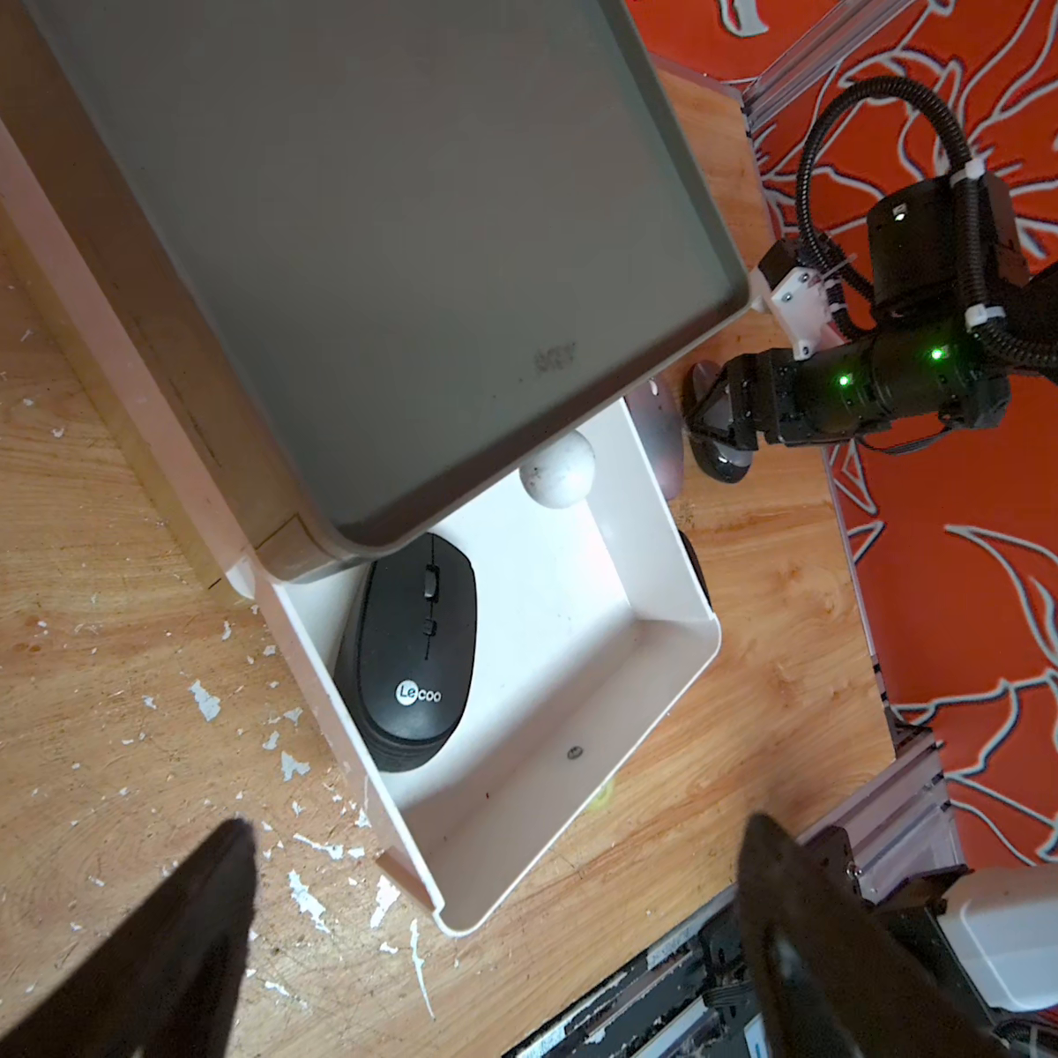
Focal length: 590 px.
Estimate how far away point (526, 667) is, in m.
0.328
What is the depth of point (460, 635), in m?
0.270
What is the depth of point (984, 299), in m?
0.336
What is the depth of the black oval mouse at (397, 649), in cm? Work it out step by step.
Actual size ≈ 5.9 cm
Opposite edges: (342, 636), (472, 668)
Size in pixels = sqrt((472 - 342)^2 + (668 - 636)^2) = 134 px
Distance = focal length * actual size / size in pixels = 590 * 5.9 / 134 = 26.0 cm
